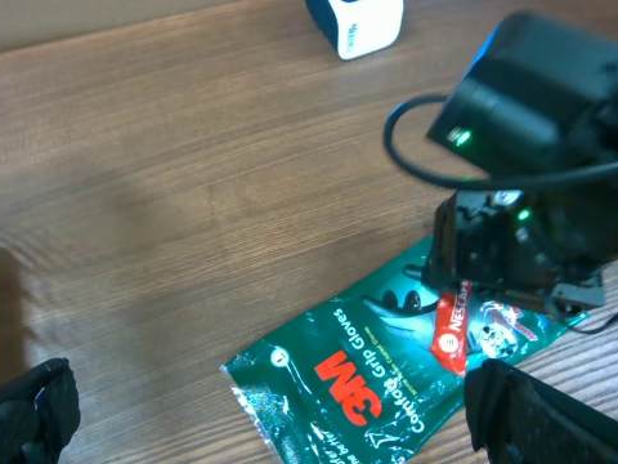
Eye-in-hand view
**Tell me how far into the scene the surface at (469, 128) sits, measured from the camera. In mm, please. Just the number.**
201

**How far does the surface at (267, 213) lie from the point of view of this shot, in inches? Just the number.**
17

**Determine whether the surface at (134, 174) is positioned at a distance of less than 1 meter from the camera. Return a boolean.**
true

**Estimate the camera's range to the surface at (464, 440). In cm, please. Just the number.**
34

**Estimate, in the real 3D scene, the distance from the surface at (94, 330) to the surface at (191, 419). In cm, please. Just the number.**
12

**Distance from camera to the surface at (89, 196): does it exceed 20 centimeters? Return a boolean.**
true

